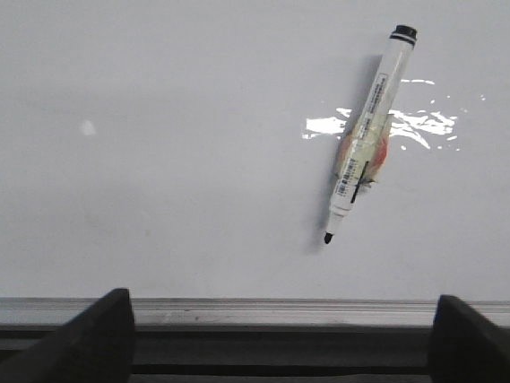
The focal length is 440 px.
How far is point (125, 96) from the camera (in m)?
0.281
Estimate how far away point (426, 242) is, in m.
0.304
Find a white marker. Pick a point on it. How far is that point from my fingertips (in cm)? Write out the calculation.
Where the fingertips would meet: at (284, 323), depth ~ 11.6 cm
White marker: at (366, 150), depth ~ 26.6 cm
Ahead = object depth - fingertip depth = 26.6 - 11.6 = 15.0 cm
Right of the fingertips ~ 4.9 cm
Down from the fingertips ~ -6.1 cm
Straight-line distance = sqrt(ahead**2 + right**2 + down**2) = sqrt(15.0**2 + 4.9**2 + (-6.1)**2) = 16.9 cm
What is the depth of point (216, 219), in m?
0.296
